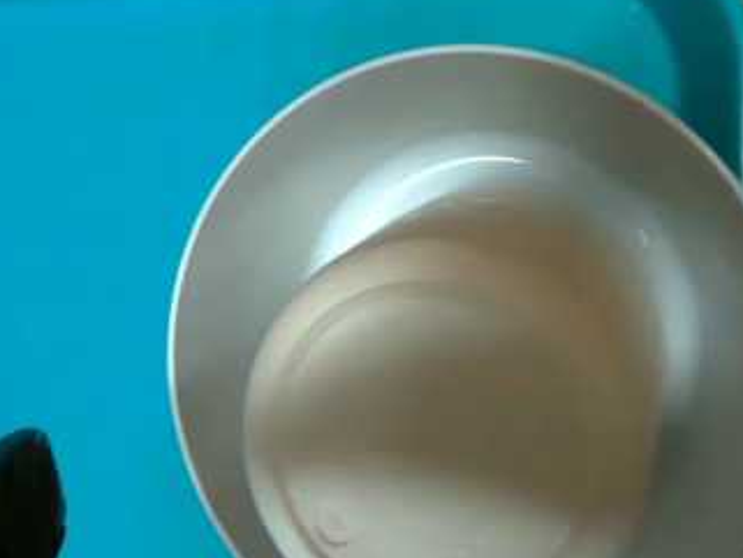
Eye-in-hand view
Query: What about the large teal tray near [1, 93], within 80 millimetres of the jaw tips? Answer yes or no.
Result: No.
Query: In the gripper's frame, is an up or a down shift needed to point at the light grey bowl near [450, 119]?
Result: up
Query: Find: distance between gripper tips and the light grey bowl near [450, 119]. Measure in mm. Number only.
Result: 83
